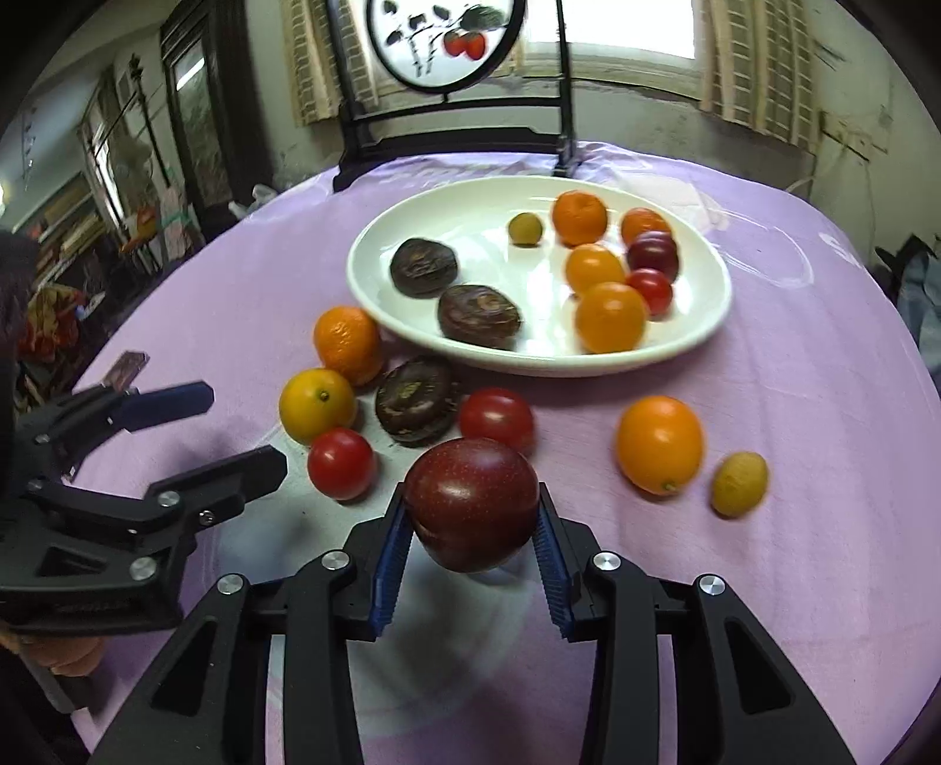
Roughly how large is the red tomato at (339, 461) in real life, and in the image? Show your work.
Actual size ~ 2.9 cm
Endpoints: (325, 432), (357, 496)
Apparent size = sqrt((357 - 325)**2 + (496 - 432)**2) = 72 px
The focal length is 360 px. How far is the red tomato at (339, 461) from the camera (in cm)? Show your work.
Distance = focal length * actual size / apparent size = 360 * 2.9 / 72 = 14.5 cm
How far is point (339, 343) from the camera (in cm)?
16.8
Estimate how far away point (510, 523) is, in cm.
9.7
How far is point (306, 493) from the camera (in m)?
0.15
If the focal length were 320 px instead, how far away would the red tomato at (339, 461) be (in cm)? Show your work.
Distance = focal length * actual size / apparent size = 320 * 2.9 / 72 = 12.9 cm
